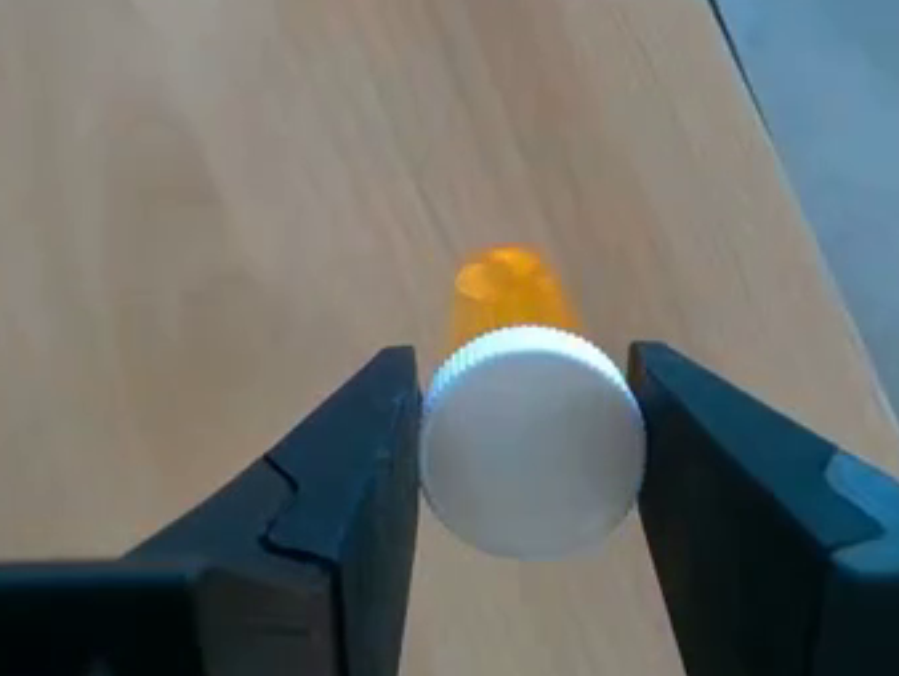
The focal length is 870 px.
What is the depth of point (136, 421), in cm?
17.8
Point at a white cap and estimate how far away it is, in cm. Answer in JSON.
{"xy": [530, 413], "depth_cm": 9.6}
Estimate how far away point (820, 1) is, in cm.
122.6
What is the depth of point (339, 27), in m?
0.18
